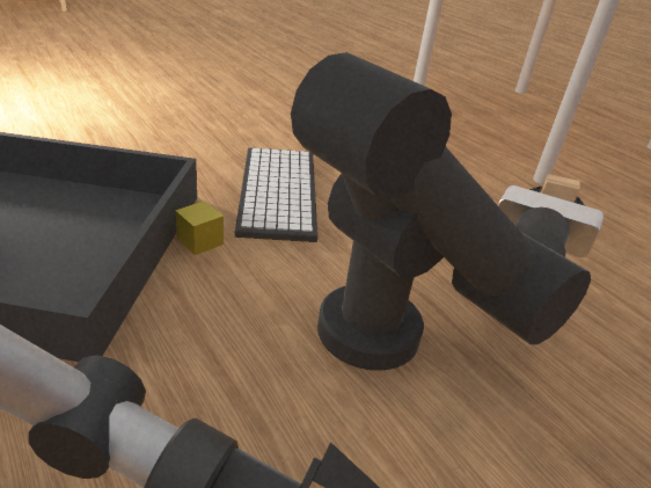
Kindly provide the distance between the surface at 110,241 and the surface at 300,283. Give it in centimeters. Approximately 29.6cm.
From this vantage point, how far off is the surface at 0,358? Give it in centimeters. Approximately 34.0cm.
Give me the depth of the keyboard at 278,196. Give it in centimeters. Approximately 95.6cm.
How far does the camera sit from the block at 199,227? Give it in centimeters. Approximately 79.6cm.
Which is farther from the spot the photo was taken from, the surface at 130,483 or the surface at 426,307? The surface at 426,307.
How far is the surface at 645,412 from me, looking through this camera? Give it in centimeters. Approximately 66.8cm.
